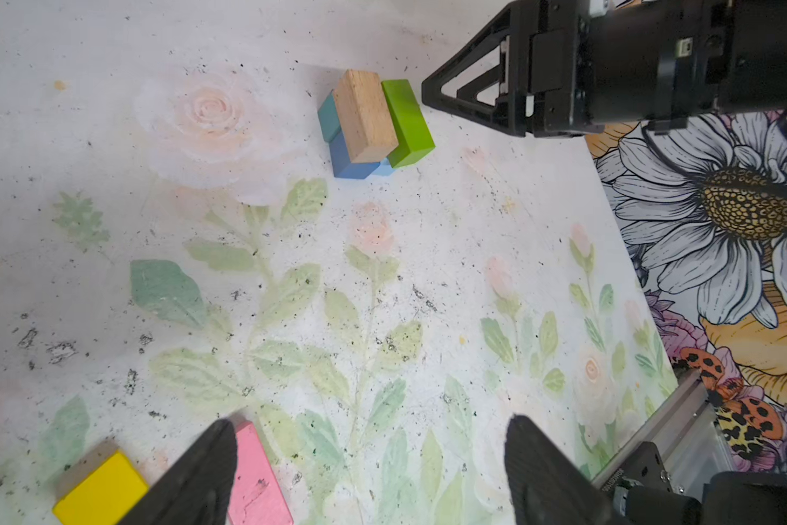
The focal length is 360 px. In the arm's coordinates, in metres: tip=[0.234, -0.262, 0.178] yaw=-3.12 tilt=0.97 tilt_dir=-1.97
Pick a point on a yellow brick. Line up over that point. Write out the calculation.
Yellow brick: pixel (93, 507)
Spot straight below the gripper: (233, 416)
Error right in the image: about -0.061 m
Error up in the image: about -0.034 m
Image right, in the arm's axes = (cos(yaw), sin(yaw)) = (cos(-3.12), sin(-3.12)) = (-1.000, -0.022)
Image up, in the arm's axes = (-sin(yaw), cos(yaw)) = (0.022, -1.000)
Move = error right * image right + error up * image up = -0.061 * (-1.000, -0.022) + (-0.034) * (0.022, -1.000) = (0.060, 0.035) m
Target = tip + move = (0.234, -0.262) + (0.060, 0.035) = (0.294, -0.227) m
Distance to move = sqrt(0.060^2 + 0.035^2) = 0.069 m
Lined up before moving (within 0.02 m)? 0.069 >= 0.02, so no
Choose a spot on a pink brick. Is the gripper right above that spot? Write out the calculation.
Pink brick: pixel (259, 511)
Spot straight below the gripper: (233, 416)
Error right in the image: about 0.018 m
Error up in the image: about -0.045 m
Image right, in the arm's axes = (cos(yaw), sin(yaw)) = (cos(-3.12), sin(-3.12)) = (-1.000, -0.022)
Image up, in the arm's axes = (-sin(yaw), cos(yaw)) = (0.022, -1.000)
Move = error right * image right + error up * image up = 0.018 * (-1.000, -0.022) + (-0.045) * (0.022, -1.000) = (-0.019, 0.045) m
Target = tip + move = (0.234, -0.262) + (-0.019, 0.045) = (0.215, -0.217) m
Distance to move = sqrt((-0.019)^2 + 0.045^2) = 0.049 m
Lined up (within 0.02 m)? 0.049 >= 0.02, so no
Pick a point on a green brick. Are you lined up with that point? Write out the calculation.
Green brick: pixel (410, 125)
Spot straight below the gripper: (233, 416)
Error right in the image: about 0.097 m
Error up in the image: about 0.199 m
Image right, in the arm's axes = (cos(yaw), sin(yaw)) = (cos(-3.12), sin(-3.12)) = (-1.000, -0.022)
Image up, in the arm's axes = (-sin(yaw), cos(yaw)) = (0.022, -1.000)
Move = error right * image right + error up * image up = 0.097 * (-1.000, -0.022) + 0.199 * (0.022, -1.000) = (-0.093, -0.201) m
Target = tip + move = (0.234, -0.262) + (-0.093, -0.201) = (0.141, -0.463) m
Distance to move = sqrt((-0.093)^2 + (-0.201)^2) = 0.221 m
Lined up (within 0.02 m)? 0.221 >= 0.02, so no
